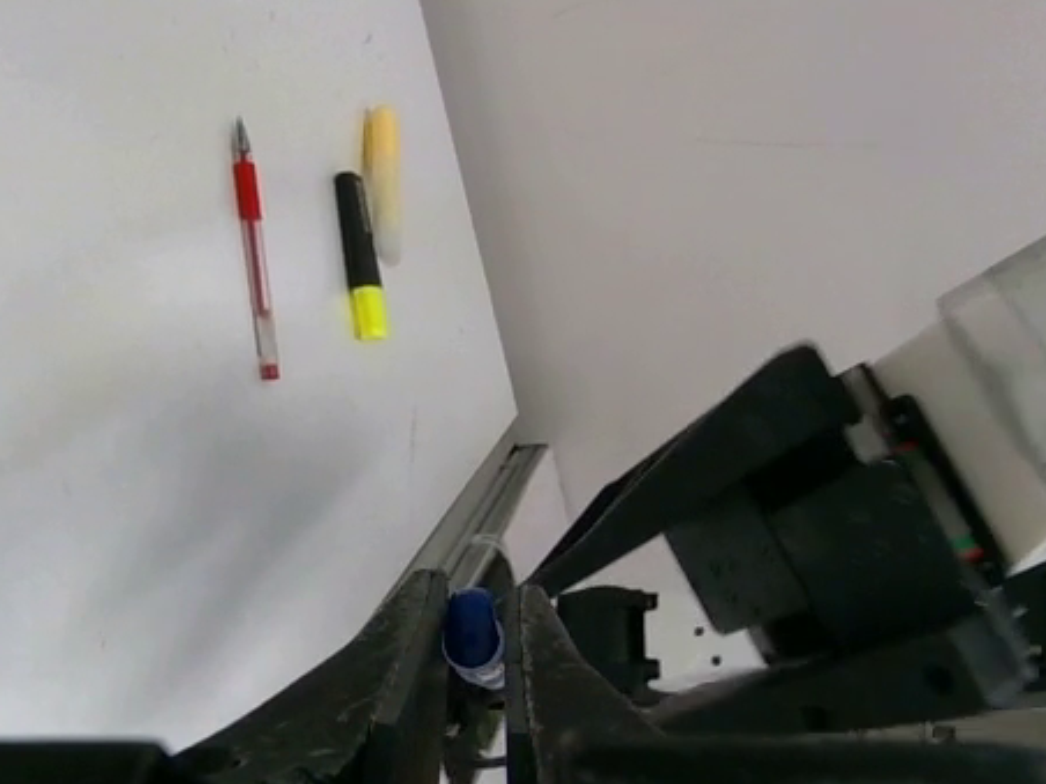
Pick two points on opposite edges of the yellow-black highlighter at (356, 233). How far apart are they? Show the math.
Actual size ≈ 10.5 cm
Edge pixels: (347, 171), (373, 338)
Size in pixels = √((373 − 347)² + (338 − 171)²) = 169 px
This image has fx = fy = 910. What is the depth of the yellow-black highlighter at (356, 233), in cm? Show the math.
Depth = focal length × actual size ÷ size in pixels = 910 × 10.5 ÷ 169 = 56.5 cm
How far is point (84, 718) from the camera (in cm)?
34.7
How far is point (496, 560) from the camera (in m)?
0.757
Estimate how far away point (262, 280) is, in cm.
47.8
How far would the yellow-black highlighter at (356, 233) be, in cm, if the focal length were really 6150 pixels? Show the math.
Depth = focal length × actual size ÷ size in pixels = 6150 × 10.5 ÷ 169 = 382.1 cm
